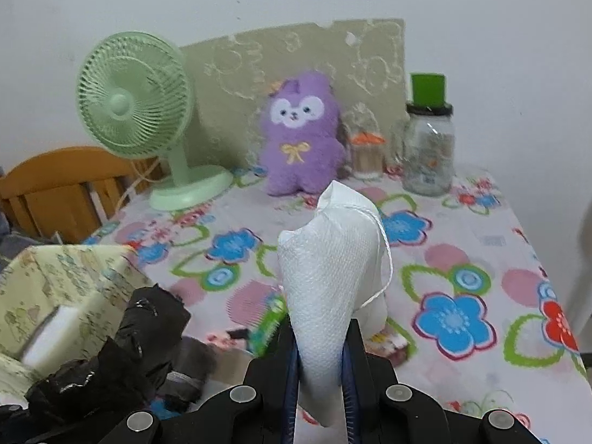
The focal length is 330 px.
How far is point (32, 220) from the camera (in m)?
0.906
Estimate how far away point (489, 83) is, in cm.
49.6
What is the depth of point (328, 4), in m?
0.472
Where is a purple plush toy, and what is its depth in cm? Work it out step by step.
Position in the image: (304, 154)
Edges: (264, 133), (336, 131)
Apparent span = sqrt((336 - 264)^2 + (133 - 131)^2) = 72 px
Real span: about 12.0 cm
Depth = focal length * real span / apparent span = 330 * 12.0 / 72 = 55.0 cm
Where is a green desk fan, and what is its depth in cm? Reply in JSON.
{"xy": [136, 98], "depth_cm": 39.9}
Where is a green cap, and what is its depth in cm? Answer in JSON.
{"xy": [429, 86], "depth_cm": 41.0}
